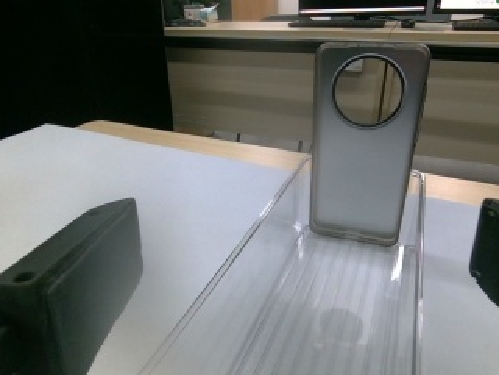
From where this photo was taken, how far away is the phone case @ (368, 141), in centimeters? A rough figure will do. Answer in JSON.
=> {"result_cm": 27}
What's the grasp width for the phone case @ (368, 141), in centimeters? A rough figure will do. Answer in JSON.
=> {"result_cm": 8}
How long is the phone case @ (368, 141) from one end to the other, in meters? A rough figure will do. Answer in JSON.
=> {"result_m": 0.16}
